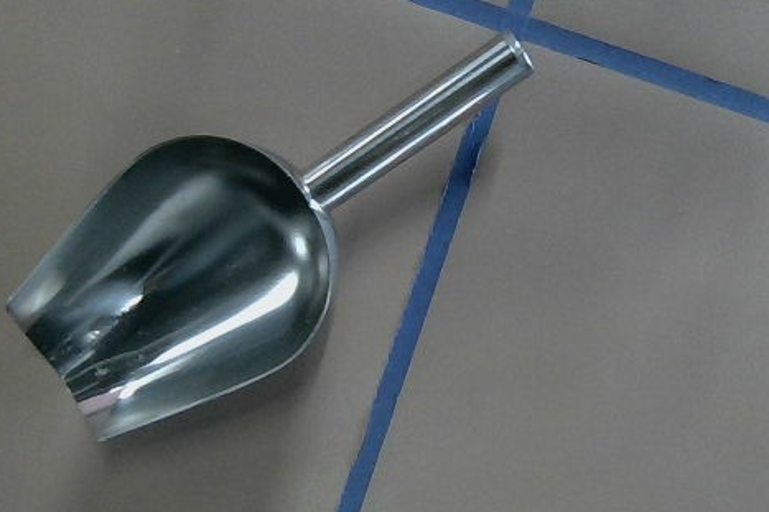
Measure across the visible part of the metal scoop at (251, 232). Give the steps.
Real size ≈ 22.6 cm
Edge pixels: (58, 370), (517, 44)
Apparent size = √((517 - 58)² + (370 - 44)²) = 563 px
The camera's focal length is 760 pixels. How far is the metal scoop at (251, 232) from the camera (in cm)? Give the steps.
Depth = focal length × real size / apparent size = 760 × 22.6 / 563 = 30.5 cm
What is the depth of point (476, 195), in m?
0.328
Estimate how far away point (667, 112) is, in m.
0.325
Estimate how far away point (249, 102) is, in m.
0.327
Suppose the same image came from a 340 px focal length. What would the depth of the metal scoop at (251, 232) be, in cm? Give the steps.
Depth = focal length × real size / apparent size = 340 × 22.6 / 563 = 13.6 cm
